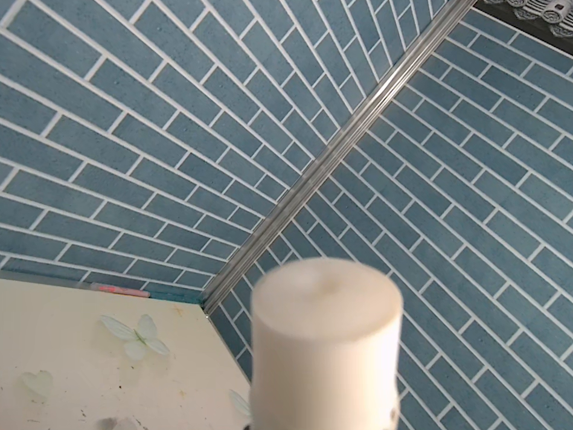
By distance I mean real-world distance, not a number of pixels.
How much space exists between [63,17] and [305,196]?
1.760 ft

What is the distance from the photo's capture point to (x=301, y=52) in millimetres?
658

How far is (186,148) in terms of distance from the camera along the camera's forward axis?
2.106ft

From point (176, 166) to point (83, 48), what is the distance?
0.22 metres

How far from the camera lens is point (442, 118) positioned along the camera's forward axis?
781mm

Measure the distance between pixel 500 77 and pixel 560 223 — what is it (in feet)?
0.93

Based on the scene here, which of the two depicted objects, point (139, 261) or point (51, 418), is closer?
point (51, 418)

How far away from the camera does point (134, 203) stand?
64.8 cm

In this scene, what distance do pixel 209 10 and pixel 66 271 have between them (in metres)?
0.42

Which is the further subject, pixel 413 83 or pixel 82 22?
pixel 413 83

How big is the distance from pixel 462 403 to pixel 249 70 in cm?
60.6

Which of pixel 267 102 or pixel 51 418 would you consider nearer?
pixel 51 418

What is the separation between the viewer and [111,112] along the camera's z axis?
1.746ft

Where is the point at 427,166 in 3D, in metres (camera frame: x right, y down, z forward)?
(0.278, -0.087, 0.773)

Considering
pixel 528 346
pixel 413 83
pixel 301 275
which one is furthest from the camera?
pixel 413 83

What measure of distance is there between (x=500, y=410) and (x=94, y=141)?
70.7cm

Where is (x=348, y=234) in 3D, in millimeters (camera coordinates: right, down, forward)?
(128, 38, 817)

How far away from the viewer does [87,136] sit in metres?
0.53

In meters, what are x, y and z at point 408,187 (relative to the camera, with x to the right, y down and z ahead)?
(0.242, -0.049, 0.782)

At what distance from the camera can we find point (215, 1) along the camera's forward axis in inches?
20.44

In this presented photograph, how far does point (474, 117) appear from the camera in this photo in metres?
0.75

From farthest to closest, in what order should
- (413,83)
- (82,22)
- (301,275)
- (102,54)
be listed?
(413,83) > (102,54) > (82,22) > (301,275)

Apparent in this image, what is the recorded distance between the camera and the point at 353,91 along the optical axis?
0.80 metres
